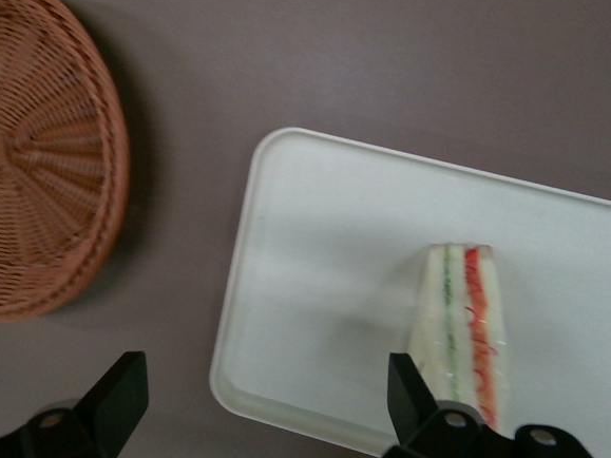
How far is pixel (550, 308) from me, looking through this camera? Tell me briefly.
Roughly 0.329 meters from the viewpoint.
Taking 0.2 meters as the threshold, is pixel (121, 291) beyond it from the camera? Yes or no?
Yes
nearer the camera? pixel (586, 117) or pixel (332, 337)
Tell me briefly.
I'd say pixel (586, 117).
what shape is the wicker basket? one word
round
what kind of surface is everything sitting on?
a plain grey-brown surface
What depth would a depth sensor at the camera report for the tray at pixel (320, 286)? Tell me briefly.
Approximately 0.354 meters.
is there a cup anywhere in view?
no, there's no cup
